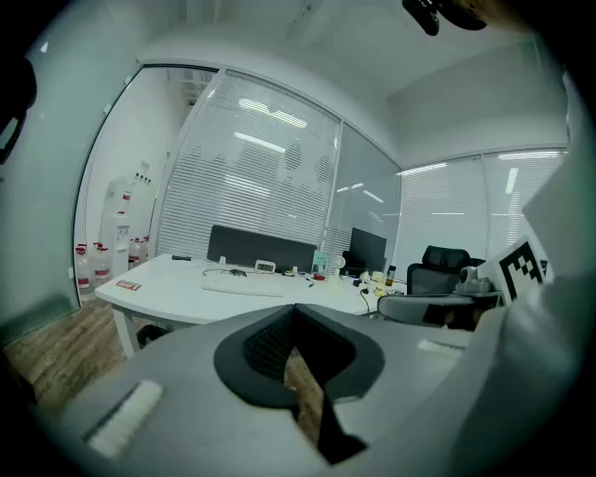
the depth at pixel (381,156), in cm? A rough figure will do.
about 159 cm

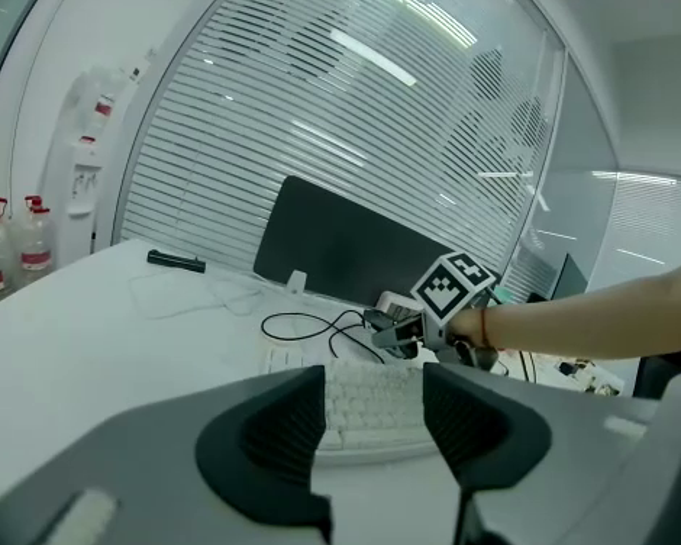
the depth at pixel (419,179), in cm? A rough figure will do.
about 57 cm

